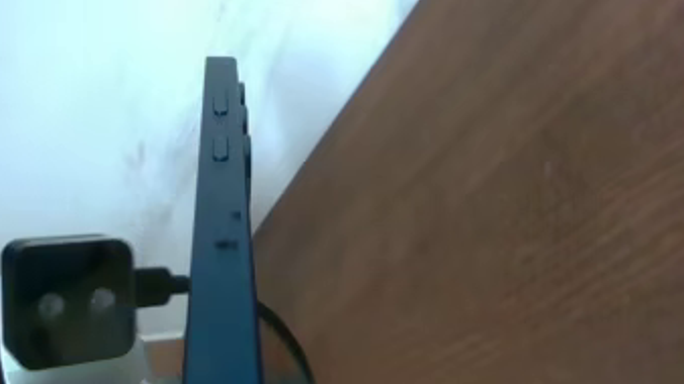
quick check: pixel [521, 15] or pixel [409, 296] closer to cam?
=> pixel [521, 15]
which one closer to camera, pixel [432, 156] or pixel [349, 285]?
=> pixel [432, 156]
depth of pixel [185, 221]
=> approx. 70.8 centimetres
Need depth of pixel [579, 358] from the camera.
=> approx. 38.5 centimetres
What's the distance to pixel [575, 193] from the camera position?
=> approx. 38.5 centimetres
